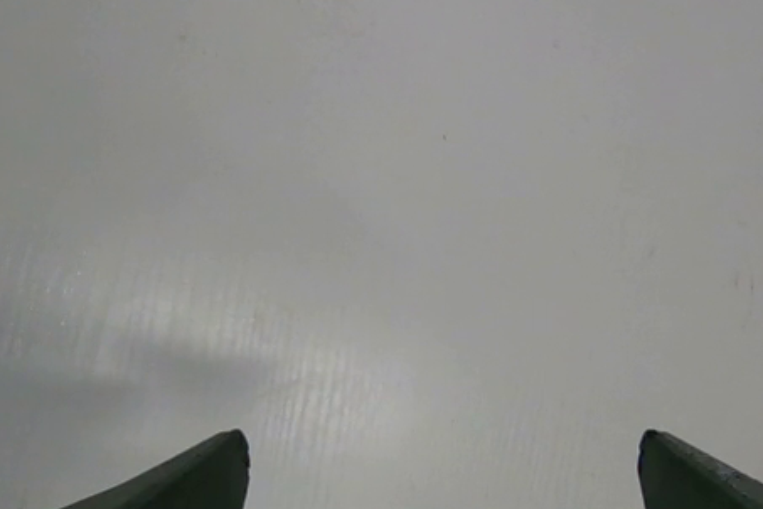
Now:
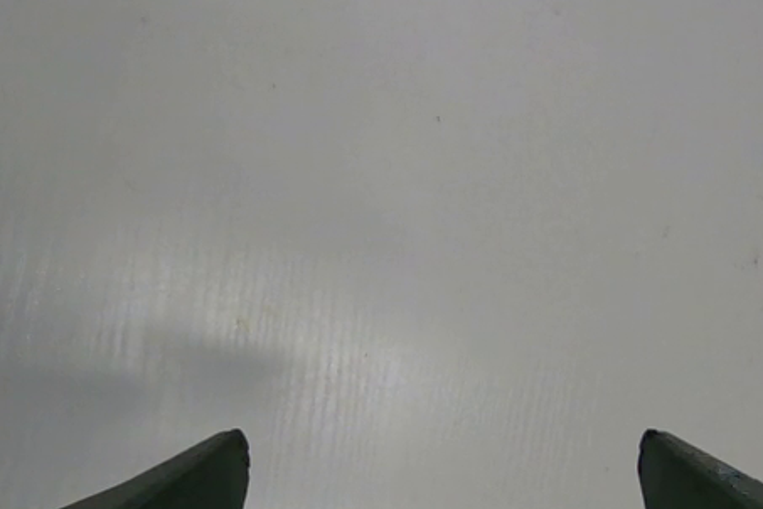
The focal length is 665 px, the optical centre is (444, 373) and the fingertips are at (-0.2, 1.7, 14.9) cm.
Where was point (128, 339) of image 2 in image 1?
[115, 346]
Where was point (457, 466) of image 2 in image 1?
[449, 467]
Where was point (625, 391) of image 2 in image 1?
[613, 402]
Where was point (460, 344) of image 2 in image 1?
[452, 354]
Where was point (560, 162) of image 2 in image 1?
[555, 183]
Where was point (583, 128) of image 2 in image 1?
[578, 152]
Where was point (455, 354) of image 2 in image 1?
[446, 363]
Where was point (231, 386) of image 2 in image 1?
[223, 390]
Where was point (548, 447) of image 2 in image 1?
[537, 452]
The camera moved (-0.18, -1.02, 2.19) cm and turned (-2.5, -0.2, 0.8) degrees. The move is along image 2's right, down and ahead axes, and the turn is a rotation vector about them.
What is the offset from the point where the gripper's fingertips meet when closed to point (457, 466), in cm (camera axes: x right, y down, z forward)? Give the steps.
In image 1: (449, 467)
Lens distortion: small
Corrected for the turn = (449, 467) rotated by (2.5, 0.2, -0.8) degrees = (452, 437)
Shift in y = 437 − 466 = -29 px
Pixels from centre = 437 − 373 = 64 px
Depth = (focal length × move down − pixels from centre × move ahead) ÷ shift = (665 × (-1.02) − 64 × 2.19) ÷ (-29) = (-678.3 − 140.16) ÷ (-29) = -818.46 ÷ (-29) = 28.2 cm
Right of the camera = (x − centre x) × depth ÷ focal length = (457 − 444) × 28.2 ÷ 665 = 0.6 cm
Down from the camera = (y − centre y) × depth ÷ focal length = (466 − 373) × 28.2 ÷ 665 = 3.9 cm
From the fingertips = (right, down, depth) − fingertips = (0.6, 3.9, 28.2) − (-0.2, 1.7, 14.9) = (0.8, 2.2, 13.3) cm
Between the fingers? no
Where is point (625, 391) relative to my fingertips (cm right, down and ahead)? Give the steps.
In image 1: (613, 402)
Lens distortion: small, but the parallax is too slight for a reliable depth
Estimated depth ≈ 32.9 cm
Right of the camera = (x − centre x) × depth ÷ focal length = (625 − 444) × 32.9 ÷ 665 = 9.0 cm
Down from the camera = (y − centre y) × depth ÷ focal length = (391 − 373) × 32.9 ÷ 665 = 0.9 cm
From the fingertips = (right, down, depth) − fingertips = (9.0, 0.9, 32.9) − (-0.2, 1.7, 14.9) = (9.2, -0.8, 18.0) cm
Between the fingers? no
